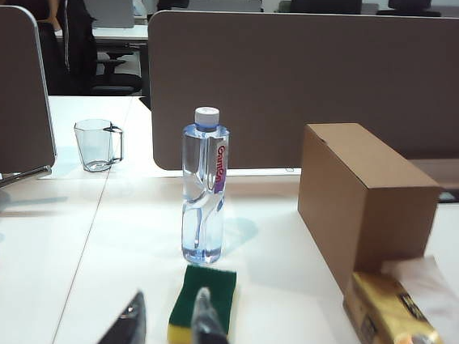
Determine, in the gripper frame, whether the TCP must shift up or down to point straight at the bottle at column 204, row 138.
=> down
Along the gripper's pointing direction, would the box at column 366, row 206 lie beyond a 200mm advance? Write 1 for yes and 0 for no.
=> 1
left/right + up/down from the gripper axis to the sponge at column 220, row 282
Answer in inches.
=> right: 1in; down: 12in
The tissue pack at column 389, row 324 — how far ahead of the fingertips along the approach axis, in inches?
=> 8in
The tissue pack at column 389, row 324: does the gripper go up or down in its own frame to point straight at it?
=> down
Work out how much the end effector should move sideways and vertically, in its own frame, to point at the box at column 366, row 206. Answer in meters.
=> right: 0.19m; down: 0.18m
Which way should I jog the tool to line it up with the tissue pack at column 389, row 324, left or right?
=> right
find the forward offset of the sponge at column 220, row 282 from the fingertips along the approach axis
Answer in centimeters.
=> 28cm
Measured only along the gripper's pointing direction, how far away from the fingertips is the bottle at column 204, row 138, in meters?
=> 0.37m
